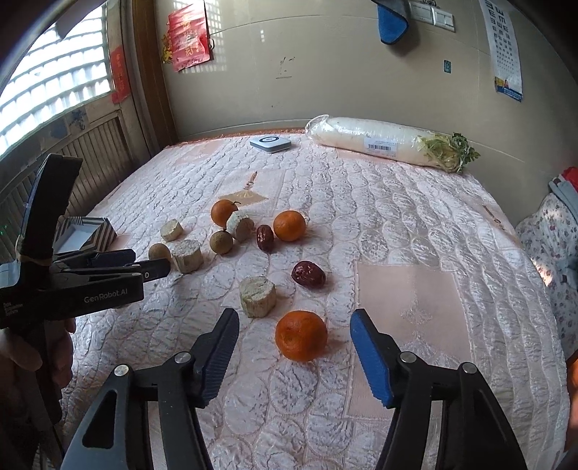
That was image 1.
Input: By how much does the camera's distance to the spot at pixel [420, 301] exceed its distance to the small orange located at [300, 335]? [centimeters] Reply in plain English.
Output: 3.4 cm, approximately.
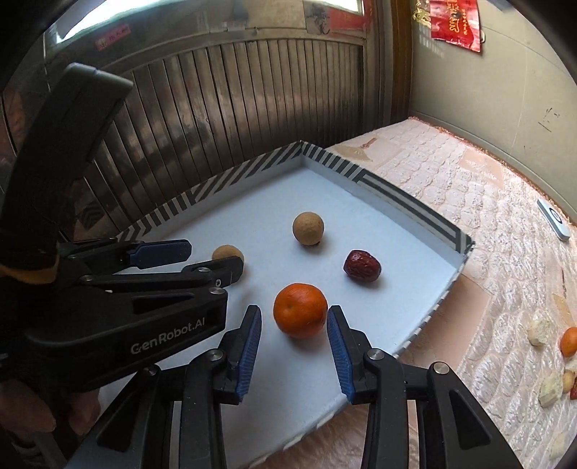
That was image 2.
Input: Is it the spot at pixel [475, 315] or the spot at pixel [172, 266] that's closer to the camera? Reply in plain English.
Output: The spot at pixel [475, 315] is nearer.
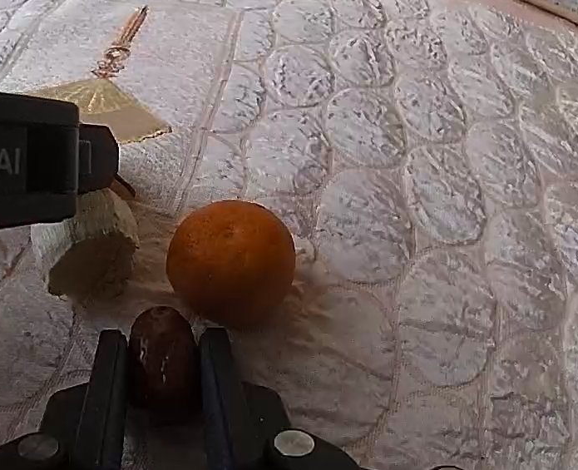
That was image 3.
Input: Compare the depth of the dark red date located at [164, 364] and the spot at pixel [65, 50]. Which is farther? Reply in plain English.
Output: The spot at pixel [65, 50] is farther.
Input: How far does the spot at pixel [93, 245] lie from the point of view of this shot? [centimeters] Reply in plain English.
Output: Estimated at 12.2 cm.
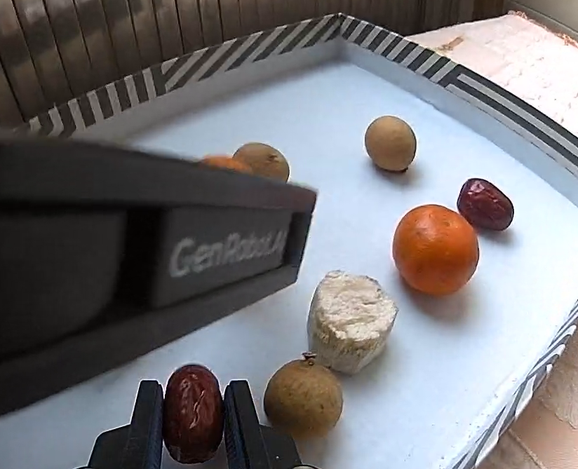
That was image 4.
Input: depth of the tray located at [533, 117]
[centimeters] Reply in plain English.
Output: Roughly 21.4 cm from the viewpoint.
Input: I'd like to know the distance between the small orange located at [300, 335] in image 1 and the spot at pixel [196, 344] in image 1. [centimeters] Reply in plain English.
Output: ~6.5 cm
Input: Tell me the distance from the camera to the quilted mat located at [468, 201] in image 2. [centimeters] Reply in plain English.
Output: Around 21.4 cm.
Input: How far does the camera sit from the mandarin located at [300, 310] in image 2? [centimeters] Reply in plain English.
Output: About 12.0 cm.
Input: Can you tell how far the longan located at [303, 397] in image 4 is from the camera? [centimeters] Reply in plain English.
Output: Its depth is about 11.2 cm.
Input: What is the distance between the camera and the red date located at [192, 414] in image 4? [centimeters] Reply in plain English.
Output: It's 10.2 cm away.
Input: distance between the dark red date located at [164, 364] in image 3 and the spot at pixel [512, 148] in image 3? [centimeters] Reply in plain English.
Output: Close to 15.4 cm.
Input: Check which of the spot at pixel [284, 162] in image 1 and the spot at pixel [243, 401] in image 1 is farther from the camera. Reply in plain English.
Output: The spot at pixel [284, 162] in image 1 lies farther out.
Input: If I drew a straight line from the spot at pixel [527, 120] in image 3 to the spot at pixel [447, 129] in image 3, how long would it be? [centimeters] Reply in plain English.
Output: Best guess: 4.2 cm.
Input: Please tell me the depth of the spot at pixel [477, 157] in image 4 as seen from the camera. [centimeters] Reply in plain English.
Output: Around 22.9 cm.
